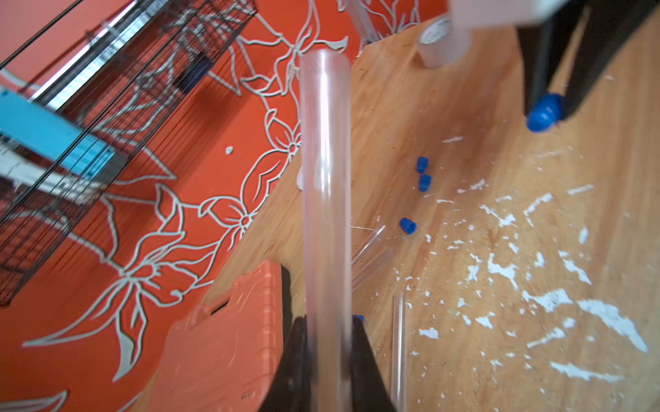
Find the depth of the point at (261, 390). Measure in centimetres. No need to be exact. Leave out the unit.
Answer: 26
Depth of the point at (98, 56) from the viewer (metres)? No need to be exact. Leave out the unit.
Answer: 0.38
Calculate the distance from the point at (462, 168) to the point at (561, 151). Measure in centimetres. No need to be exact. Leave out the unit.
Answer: 10
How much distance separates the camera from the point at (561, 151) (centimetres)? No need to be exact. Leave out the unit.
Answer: 25
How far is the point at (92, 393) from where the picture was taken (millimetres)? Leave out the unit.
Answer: 468
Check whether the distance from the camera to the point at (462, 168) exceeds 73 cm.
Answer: nope
